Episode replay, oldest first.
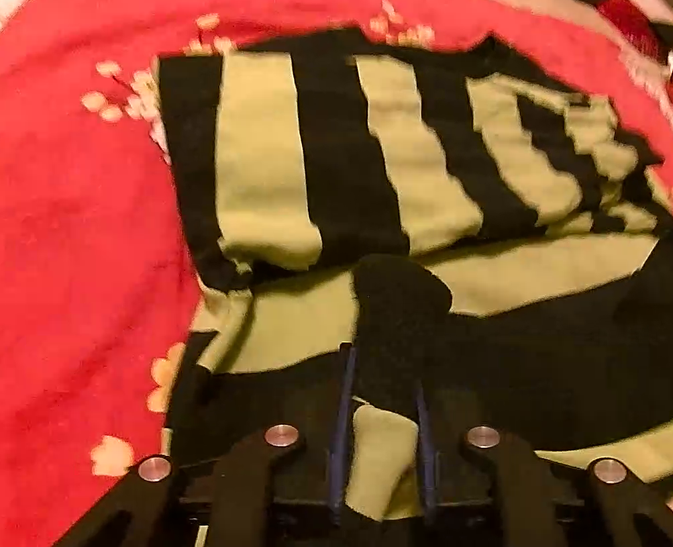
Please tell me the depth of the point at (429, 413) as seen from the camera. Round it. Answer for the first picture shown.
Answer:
around 4 inches
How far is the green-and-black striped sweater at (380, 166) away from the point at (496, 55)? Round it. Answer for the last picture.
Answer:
around 9 inches
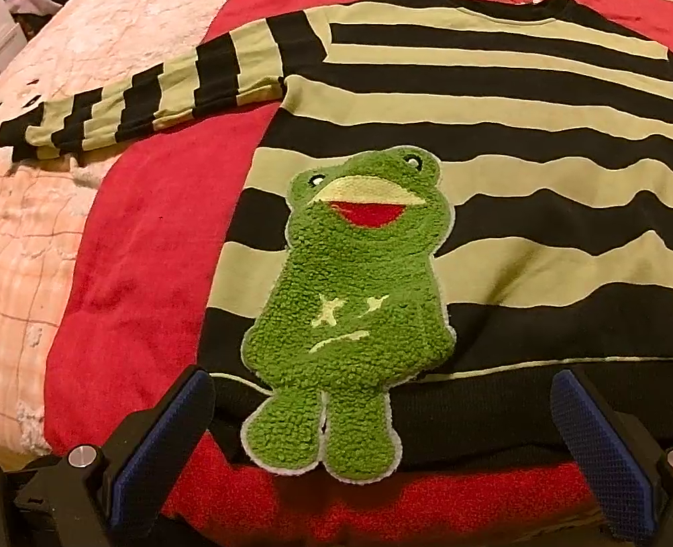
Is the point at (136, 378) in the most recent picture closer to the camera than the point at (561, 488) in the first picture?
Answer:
no
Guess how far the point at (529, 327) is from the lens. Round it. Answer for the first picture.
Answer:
around 7 inches
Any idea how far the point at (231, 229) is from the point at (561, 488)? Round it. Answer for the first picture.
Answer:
around 6 inches
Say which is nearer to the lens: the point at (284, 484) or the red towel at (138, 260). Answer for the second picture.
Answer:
the point at (284, 484)
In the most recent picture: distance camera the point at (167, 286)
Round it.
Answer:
around 10 inches
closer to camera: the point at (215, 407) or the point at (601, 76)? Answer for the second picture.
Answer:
the point at (215, 407)
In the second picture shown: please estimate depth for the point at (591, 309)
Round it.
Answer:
around 8 inches
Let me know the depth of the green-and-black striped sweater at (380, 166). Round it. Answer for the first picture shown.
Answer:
around 8 inches
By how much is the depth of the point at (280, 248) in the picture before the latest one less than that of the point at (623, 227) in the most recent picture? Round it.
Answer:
2 inches
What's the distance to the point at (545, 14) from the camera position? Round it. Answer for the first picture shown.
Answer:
around 20 inches
